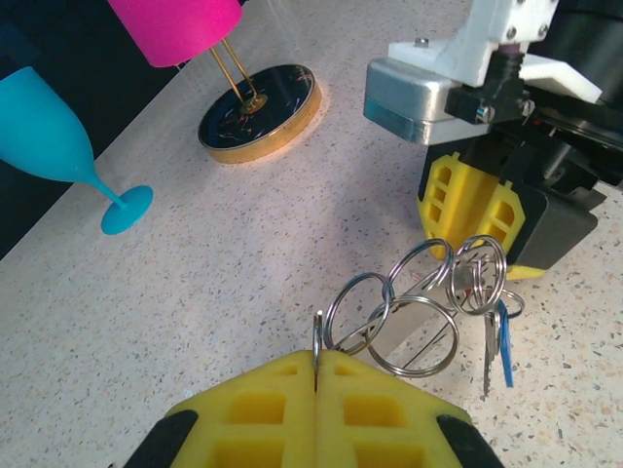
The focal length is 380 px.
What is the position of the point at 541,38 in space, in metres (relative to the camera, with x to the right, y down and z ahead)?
(0.072, -0.061, 0.117)

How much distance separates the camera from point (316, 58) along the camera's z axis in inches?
19.52

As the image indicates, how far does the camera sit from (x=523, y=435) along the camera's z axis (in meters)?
0.183

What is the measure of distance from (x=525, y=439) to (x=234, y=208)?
29.4 centimetres

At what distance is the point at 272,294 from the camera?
29.5 centimetres

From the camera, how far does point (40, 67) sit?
513 millimetres

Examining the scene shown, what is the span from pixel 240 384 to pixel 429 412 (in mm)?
35

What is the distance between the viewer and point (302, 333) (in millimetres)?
264

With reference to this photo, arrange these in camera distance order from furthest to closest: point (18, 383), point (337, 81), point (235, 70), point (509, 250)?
point (235, 70), point (337, 81), point (18, 383), point (509, 250)

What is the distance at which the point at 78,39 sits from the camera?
0.543 metres

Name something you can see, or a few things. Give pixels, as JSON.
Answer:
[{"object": "hanging split rings", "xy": [428, 293]}]

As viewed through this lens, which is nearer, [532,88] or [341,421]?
[341,421]

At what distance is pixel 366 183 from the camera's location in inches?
12.85

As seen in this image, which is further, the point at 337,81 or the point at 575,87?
the point at 337,81

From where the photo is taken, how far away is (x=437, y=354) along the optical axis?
0.221 m

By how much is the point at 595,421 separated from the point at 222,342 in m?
0.229

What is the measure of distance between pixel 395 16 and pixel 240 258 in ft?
1.233

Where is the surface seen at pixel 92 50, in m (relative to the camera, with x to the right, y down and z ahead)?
(-0.326, -0.273, 0.560)
